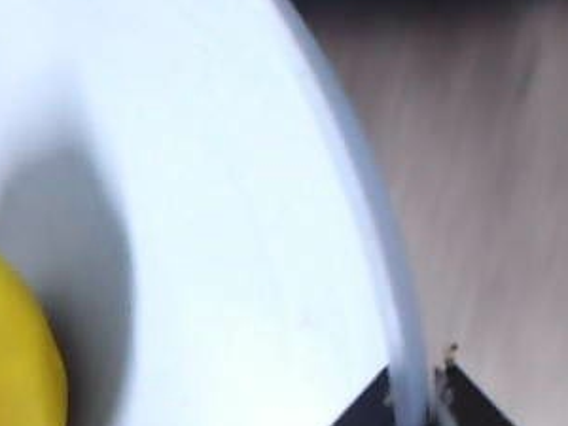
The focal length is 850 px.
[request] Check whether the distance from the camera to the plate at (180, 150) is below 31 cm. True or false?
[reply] True.
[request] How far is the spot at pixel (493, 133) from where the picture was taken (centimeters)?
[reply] From where the picture was taken, the spot at pixel (493, 133) is about 23.1 cm away.
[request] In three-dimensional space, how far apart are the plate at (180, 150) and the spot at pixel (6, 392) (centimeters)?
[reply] Measured in 3D, the distance from the plate at (180, 150) to the spot at pixel (6, 392) is 7.1 cm.
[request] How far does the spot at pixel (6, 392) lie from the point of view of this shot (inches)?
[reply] In camera coordinates, the spot at pixel (6, 392) has a depth of 7.8 in.
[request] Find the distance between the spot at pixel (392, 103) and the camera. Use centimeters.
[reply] In this image, the depth of the spot at pixel (392, 103) is roughly 25.3 cm.
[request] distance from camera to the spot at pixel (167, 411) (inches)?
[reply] The estimated depth of the spot at pixel (167, 411) from the camera is 7.4 in.
